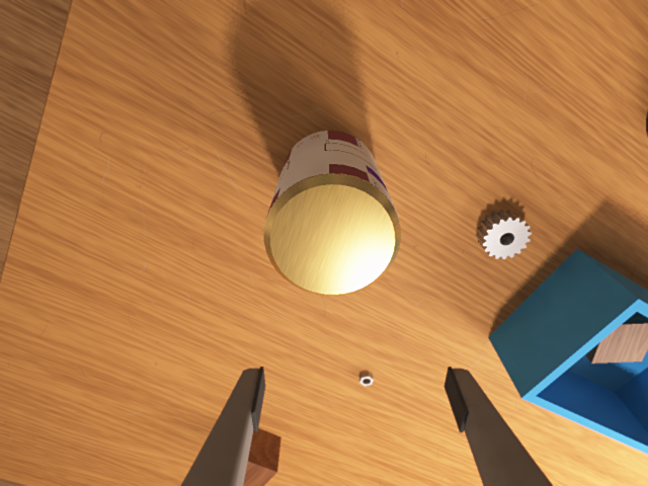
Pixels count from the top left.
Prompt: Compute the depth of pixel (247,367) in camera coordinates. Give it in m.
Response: around 0.395 m

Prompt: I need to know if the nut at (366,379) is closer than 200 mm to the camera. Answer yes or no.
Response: no

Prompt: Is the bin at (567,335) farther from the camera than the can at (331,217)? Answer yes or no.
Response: yes

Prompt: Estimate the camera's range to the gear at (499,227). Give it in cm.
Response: around 29.9 cm

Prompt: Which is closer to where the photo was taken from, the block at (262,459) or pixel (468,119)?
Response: pixel (468,119)

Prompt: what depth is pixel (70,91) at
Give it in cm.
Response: around 26.7 cm

